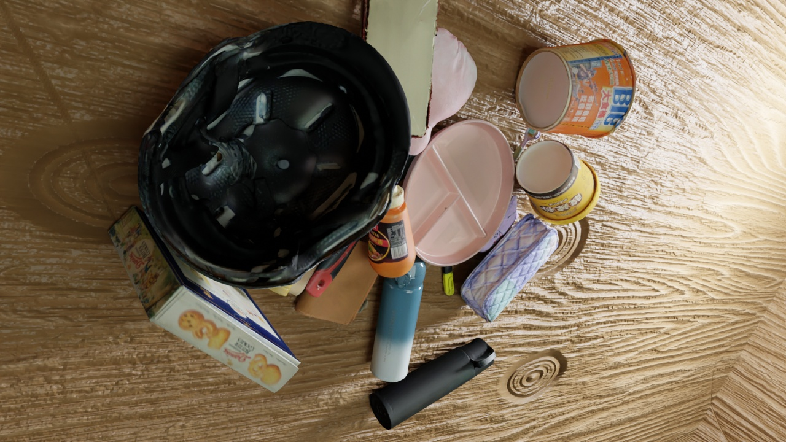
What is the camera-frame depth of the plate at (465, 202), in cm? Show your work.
Edges: (458, 121), (458, 264)
Physical size across the view ≈ 21.6 cm
Size in pixels = 264 - 121 = 143 px
Focal length ≈ 560 px
Depth = focal length × physical size / size in pixels = 560 × 21.6 / 143 = 84.6 cm
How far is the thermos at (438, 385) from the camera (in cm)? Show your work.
Edges: (373, 414), (487, 344)
Physical size across the view ≈ 24.2 cm
Size in pixels = √((487 - 373)² + (414 - 344)²) = 134 px
Depth = focal length × physical size / size in pixels = 560 × 24.2 / 134 = 101.1 cm
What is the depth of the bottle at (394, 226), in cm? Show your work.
Edges: (395, 186), (410, 269)
Physical size across the view ≈ 11.3 cm
Size in pixels = √((410 - 395)² + (269 - 186)²) = 84 px
Depth = focal length × physical size / size in pixels = 560 × 11.3 / 84 = 75.3 cm
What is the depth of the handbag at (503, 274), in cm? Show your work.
Edges: (548, 226), (473, 310)
Physical size across the view ≈ 20.0 cm
Size in pixels = √((548 - 473)² + (310 - 226)²) = 113 px
Depth = focal length × physical size / size in pixels = 560 × 20.0 / 113 = 99.1 cm
